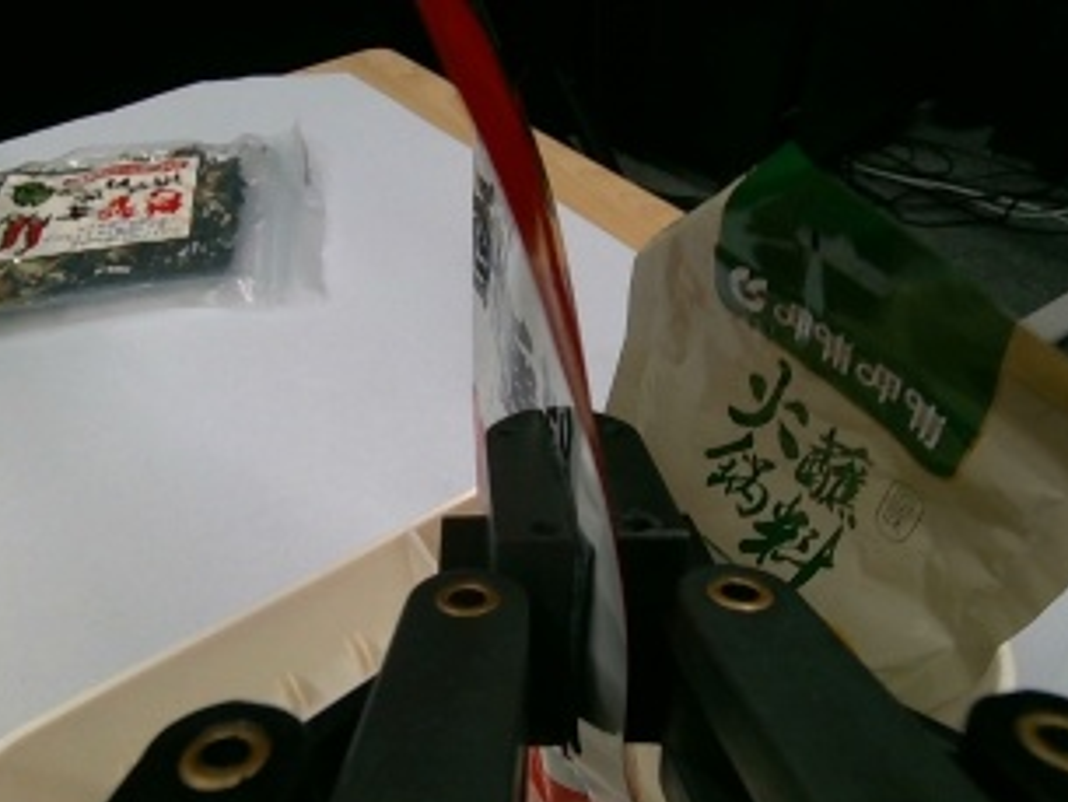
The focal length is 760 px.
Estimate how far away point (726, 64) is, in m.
1.468
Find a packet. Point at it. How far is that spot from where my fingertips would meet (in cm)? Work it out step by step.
Where the fingertips would meet: at (549, 465), depth: about 11.2 cm
Packet: at (905, 460), depth: about 16.3 cm
Forward = object depth - fingertip depth = 16.3 - 11.2 = 5.1 cm
Right of the fingertips: about 8.0 cm
Down from the fingertips: about 0.2 cm
Straight-line distance = sqrt(forward^2 + right^2 + down^2) = sqrt(5.1^2 + 8.0^2 + 0.2^2) = 9.5 cm
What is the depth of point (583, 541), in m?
0.080
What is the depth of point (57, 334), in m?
0.410
